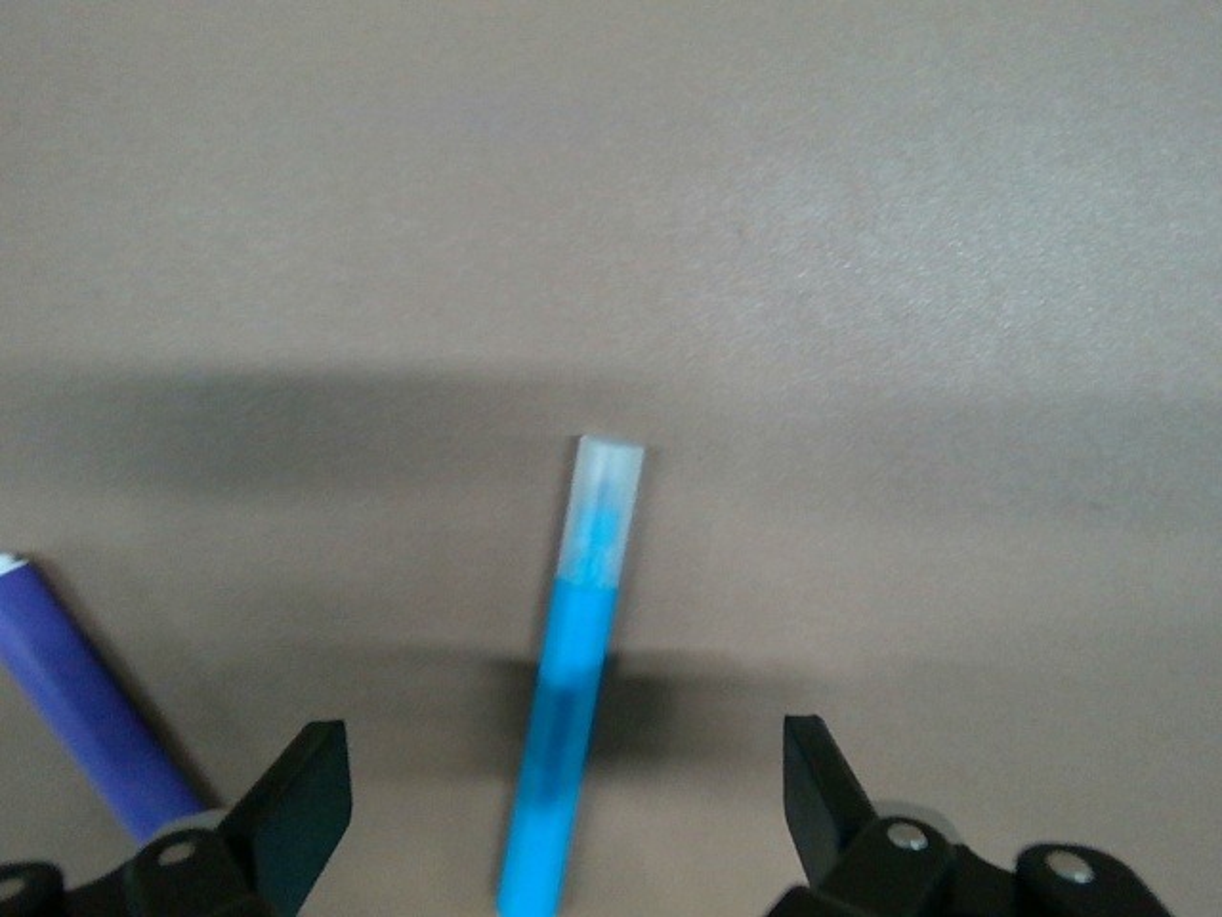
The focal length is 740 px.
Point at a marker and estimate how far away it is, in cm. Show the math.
Position in the image: (573, 660)
Opposite edges: (537, 674), (599, 686)
Size in the image = sqrt((599 - 537)^2 + (686 - 674)^2) = 63 px
Actual size ≈ 1.5 cm
Depth = focal length * actual size / size in the image = 740 * 1.5 / 63 = 17.6 cm
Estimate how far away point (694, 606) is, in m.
0.19
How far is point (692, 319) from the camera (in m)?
0.17
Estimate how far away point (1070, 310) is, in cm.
17.3
